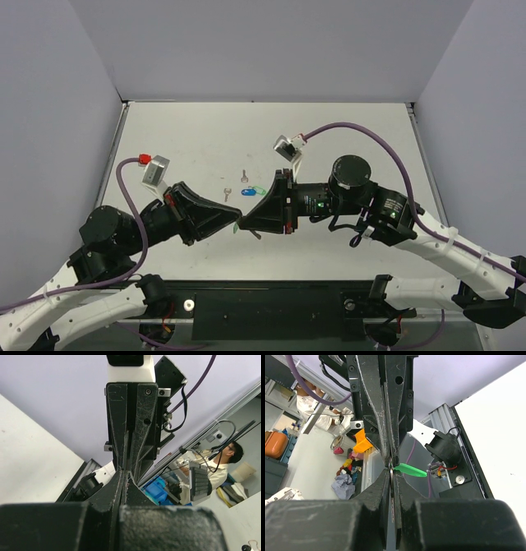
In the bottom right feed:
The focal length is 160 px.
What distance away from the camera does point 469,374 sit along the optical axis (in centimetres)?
63.2

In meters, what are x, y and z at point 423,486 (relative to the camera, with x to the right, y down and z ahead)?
(0.112, 0.132, 0.622)

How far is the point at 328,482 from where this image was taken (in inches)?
92.97

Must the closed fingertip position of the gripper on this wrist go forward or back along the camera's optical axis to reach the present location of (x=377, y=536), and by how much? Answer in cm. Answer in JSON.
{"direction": "back", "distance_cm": 8.9}

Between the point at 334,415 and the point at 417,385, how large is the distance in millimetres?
898

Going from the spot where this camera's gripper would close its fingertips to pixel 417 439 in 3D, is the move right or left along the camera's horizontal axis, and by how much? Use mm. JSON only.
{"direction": "right", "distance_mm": 74}

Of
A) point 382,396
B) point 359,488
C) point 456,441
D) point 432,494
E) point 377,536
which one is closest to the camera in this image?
point 377,536

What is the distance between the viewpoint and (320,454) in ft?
8.139

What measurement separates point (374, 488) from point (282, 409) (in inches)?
120.35

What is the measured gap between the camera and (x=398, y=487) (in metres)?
0.098

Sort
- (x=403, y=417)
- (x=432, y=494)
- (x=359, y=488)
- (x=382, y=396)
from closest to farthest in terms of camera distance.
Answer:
(x=382, y=396) < (x=403, y=417) < (x=432, y=494) < (x=359, y=488)

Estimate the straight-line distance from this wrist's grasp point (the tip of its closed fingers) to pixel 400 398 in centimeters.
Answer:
7.1

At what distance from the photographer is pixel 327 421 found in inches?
56.15

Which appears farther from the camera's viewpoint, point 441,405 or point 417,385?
point 441,405

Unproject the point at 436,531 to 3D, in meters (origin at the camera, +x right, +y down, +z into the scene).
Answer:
(0.008, 0.015, 0.030)

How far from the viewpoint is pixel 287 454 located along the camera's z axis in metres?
2.119

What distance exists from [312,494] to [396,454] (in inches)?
91.30

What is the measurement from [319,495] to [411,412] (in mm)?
2319

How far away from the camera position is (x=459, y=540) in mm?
29

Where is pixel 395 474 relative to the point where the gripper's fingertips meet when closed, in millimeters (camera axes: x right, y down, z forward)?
(4, -1, -25)

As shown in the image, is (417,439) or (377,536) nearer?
(377,536)

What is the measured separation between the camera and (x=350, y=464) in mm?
2527

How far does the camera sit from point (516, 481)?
1.393ft

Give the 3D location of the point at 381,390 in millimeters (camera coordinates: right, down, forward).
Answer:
(-12, -60, 155)

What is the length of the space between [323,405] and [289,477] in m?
1.604

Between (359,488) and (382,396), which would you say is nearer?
(382,396)

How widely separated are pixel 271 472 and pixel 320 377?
5.660ft
